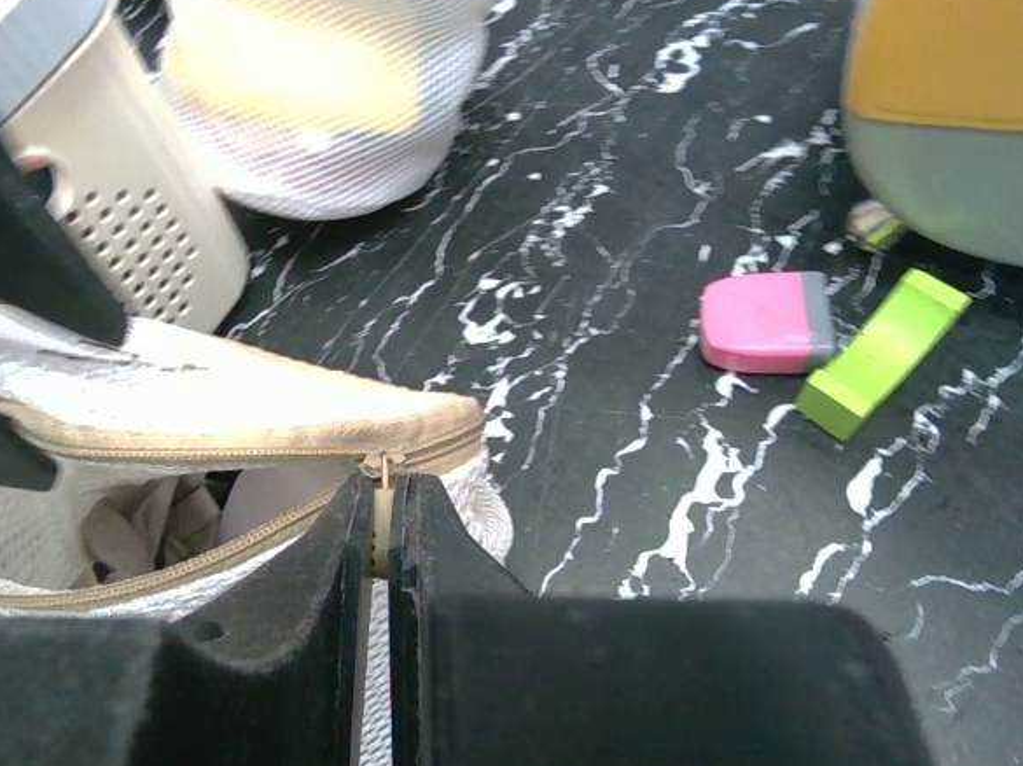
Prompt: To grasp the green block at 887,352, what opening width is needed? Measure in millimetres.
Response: around 26 millimetres

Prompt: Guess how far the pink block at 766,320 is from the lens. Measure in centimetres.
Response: around 32.9 centimetres

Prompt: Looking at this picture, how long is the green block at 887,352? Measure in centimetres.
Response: around 8.0 centimetres

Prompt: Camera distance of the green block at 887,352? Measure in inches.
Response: around 12.8 inches

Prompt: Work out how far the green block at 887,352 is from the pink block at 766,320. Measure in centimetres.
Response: around 5.2 centimetres

